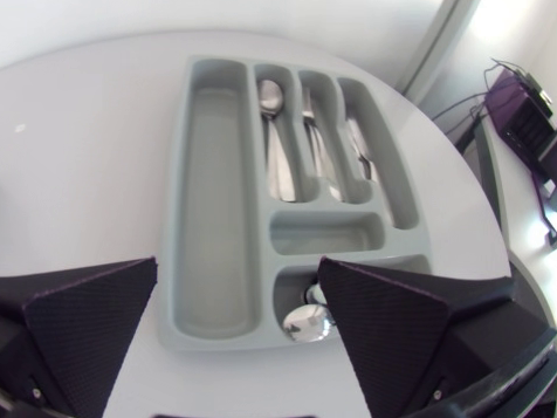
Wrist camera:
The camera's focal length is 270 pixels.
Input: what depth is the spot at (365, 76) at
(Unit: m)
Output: about 0.528 m
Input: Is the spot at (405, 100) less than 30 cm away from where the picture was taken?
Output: nope
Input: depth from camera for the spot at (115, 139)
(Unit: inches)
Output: about 11.1 in
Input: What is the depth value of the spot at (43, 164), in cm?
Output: about 23.7 cm
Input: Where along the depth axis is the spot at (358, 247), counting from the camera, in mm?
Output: about 281 mm
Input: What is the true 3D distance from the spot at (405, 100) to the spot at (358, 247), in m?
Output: about 0.427 m
